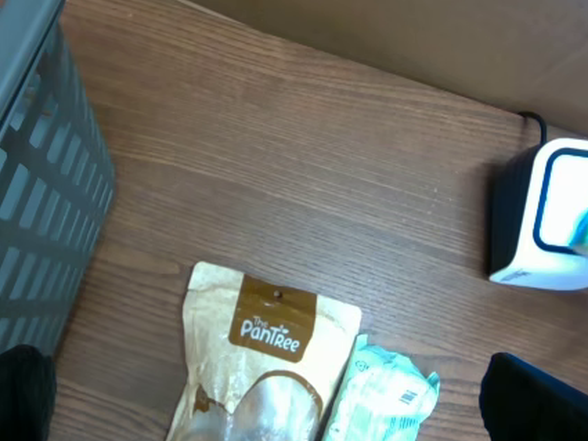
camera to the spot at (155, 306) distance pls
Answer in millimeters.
The depth is 394 mm.
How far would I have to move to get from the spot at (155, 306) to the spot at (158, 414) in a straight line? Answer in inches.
Close to 3.6 in.
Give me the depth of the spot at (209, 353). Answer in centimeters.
Its depth is about 35.9 cm.
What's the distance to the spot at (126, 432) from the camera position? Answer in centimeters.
That's 37.0 cm.
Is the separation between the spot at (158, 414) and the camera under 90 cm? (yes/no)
Yes
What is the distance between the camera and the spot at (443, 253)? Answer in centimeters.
The camera is 43.7 cm from the spot at (443, 253).
